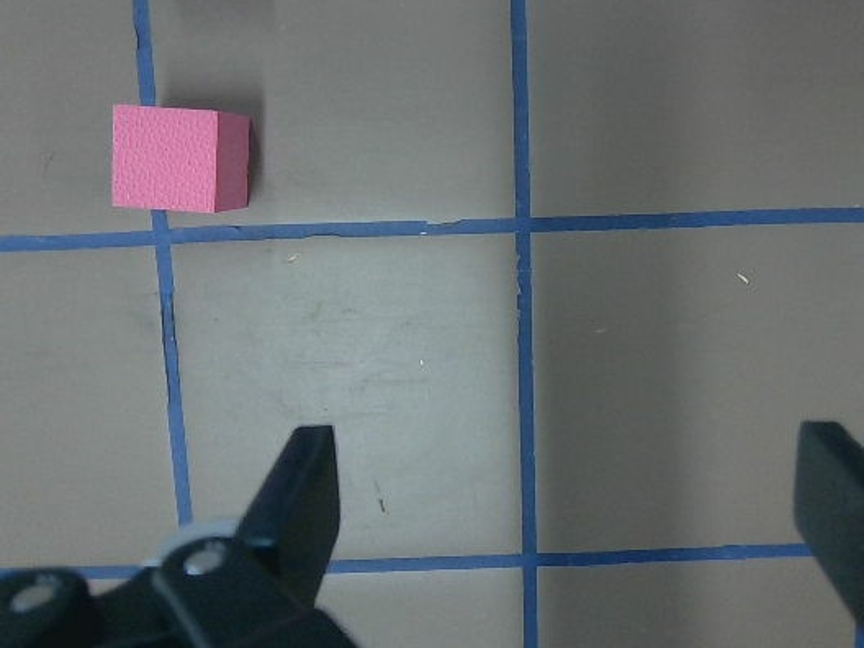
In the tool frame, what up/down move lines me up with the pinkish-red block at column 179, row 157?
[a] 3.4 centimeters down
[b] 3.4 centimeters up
[b] 3.4 centimeters up
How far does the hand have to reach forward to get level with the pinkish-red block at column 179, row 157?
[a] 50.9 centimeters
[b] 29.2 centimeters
[b] 29.2 centimeters
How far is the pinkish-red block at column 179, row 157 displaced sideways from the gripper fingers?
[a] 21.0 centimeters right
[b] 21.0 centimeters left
[b] 21.0 centimeters left
